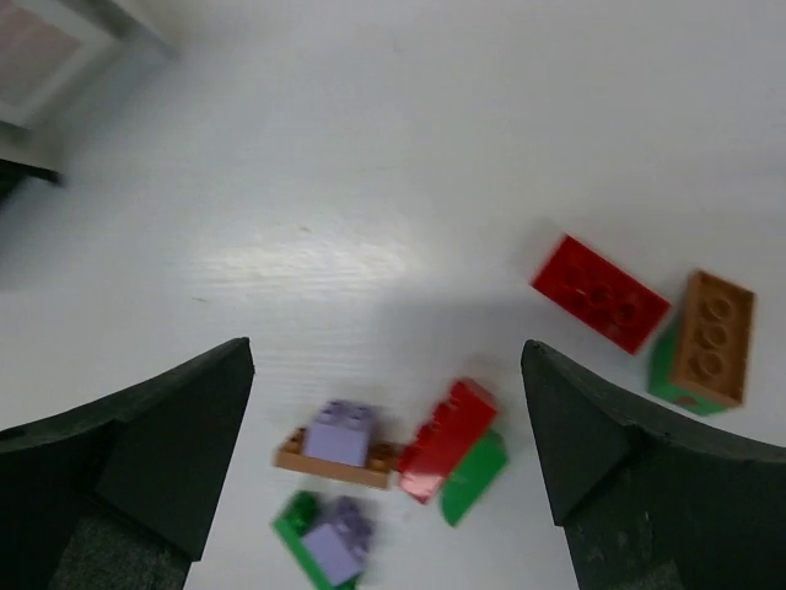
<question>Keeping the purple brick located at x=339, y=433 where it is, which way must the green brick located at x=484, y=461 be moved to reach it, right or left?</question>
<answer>Left</answer>
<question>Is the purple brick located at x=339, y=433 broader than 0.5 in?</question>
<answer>Yes</answer>
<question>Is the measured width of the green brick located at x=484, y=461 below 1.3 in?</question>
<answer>Yes</answer>
